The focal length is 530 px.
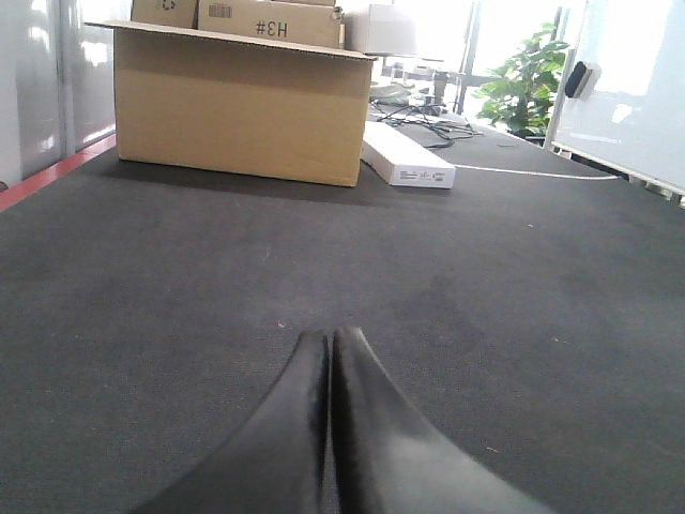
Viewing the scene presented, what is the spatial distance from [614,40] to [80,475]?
67.64 inches

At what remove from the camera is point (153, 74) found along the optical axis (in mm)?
912

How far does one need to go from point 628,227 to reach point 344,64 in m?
0.592

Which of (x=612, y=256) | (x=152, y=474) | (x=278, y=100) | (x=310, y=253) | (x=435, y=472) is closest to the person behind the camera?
(x=435, y=472)

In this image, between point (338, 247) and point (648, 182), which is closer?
point (338, 247)

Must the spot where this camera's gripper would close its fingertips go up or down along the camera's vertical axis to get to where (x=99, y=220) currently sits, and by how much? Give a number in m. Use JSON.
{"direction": "up", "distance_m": 0.049}

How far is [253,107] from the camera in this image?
0.937 m

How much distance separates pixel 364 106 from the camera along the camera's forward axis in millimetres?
944

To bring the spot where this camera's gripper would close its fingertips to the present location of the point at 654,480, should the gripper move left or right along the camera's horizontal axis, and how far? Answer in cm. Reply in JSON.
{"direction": "right", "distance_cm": 21.6}

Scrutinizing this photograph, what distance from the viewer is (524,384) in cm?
44.9

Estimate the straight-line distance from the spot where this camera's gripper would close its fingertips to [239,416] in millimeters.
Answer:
274

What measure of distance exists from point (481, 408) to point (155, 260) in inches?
14.83

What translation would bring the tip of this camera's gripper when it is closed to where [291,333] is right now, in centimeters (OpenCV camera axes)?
(-3.8, 6.0, 35.9)

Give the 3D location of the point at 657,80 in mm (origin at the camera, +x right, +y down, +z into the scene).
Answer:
(821, -391, 1351)

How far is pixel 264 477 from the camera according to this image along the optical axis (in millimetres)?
64

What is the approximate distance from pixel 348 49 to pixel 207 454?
0.757 metres

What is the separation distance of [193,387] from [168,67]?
67.6 centimetres

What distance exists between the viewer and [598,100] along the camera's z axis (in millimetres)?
1592

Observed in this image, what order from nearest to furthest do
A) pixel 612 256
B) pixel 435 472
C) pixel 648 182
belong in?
pixel 435 472 < pixel 612 256 < pixel 648 182

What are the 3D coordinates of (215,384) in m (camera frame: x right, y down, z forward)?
(-0.088, 0.113, 0.397)

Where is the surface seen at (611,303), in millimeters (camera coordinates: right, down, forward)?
(330, 82, 633)

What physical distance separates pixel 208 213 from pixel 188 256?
0.528 ft

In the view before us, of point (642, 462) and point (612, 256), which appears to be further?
point (612, 256)

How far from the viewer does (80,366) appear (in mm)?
398

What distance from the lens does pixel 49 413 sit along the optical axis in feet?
1.142

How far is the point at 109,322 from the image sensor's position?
0.460m

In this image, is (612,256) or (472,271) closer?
(472,271)
